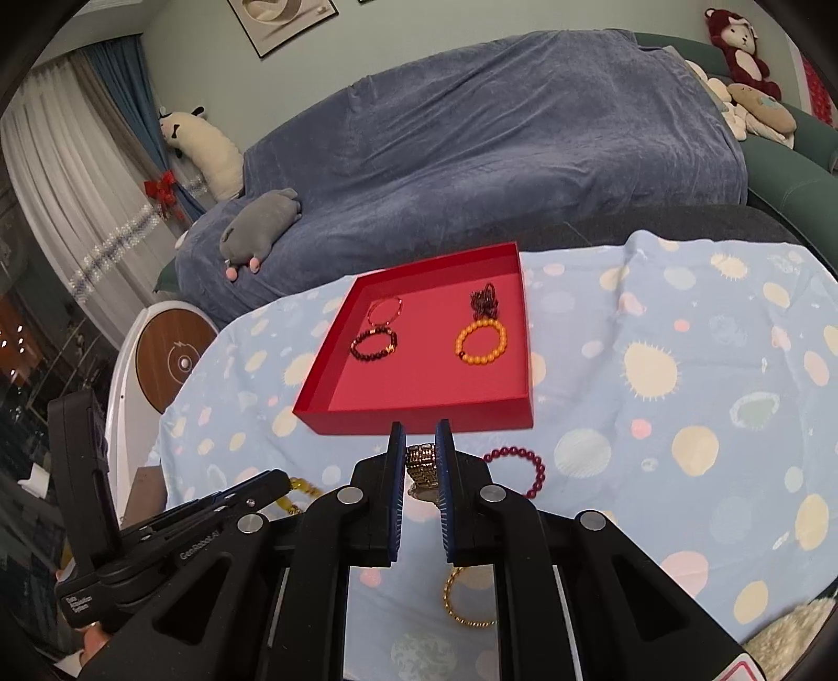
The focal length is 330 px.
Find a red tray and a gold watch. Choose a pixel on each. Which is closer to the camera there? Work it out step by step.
Red tray: pixel (419, 416), depth ≈ 27.7 cm
Gold watch: pixel (421, 463), depth ≈ 11.6 cm
Depths: 11.6 < 27.7
Closer to the camera: gold watch
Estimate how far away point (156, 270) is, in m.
1.163
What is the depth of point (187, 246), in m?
1.086
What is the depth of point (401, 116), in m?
1.056
